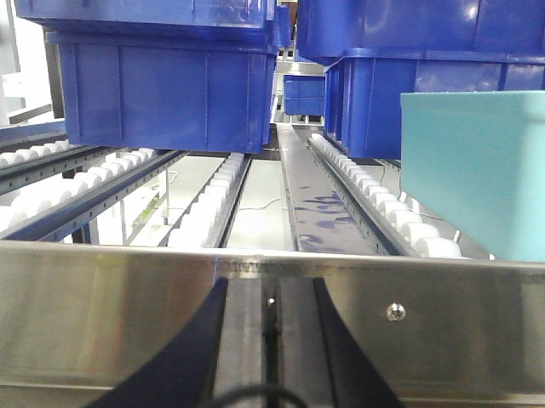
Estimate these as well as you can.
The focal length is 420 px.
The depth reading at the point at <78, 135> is 0.683 meters.
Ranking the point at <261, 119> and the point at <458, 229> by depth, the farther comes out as the point at <261, 119>.
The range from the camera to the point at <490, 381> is 0.204 meters.
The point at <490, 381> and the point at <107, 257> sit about 0.192 meters from each other.
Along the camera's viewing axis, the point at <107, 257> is 0.200 meters out.
